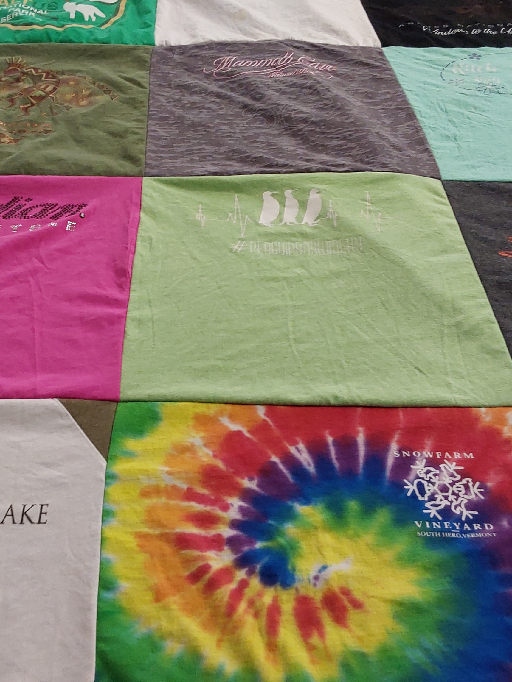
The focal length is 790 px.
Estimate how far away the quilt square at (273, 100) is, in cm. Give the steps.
Edge pixels: (148, 109), (413, 111)
Actual size ≈ 39.8 cm
Size in pixels = √((413 − 148)² + (111 − 109)²) = 265 px
Distance from the camera = focal length × actual size ÷ size in pixels = 790 × 39.8 ÷ 265 = 118.6 cm
